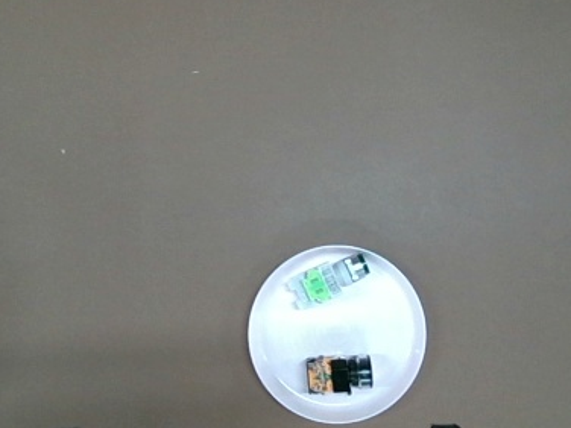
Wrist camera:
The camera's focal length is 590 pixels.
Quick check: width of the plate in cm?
Roughly 18.3 centimetres
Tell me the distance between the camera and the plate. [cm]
Roughly 62.5 centimetres
